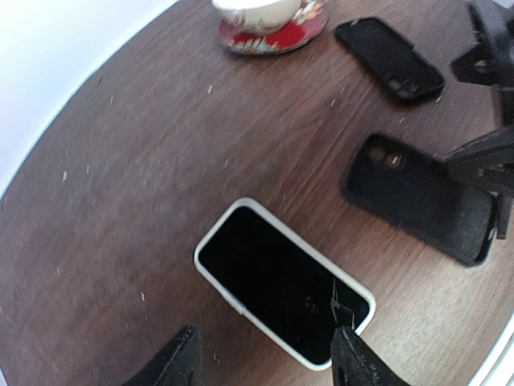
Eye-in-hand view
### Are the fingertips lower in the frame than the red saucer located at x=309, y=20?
Yes.

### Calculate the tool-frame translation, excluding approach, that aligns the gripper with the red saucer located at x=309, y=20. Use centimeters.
Right by 5.8 cm, up by 18.5 cm.

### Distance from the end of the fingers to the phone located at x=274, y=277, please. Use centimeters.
12.1 cm.

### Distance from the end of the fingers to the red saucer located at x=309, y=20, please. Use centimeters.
38.1 cm.

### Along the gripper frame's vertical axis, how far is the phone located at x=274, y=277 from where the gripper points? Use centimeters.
Down by 5.8 cm.

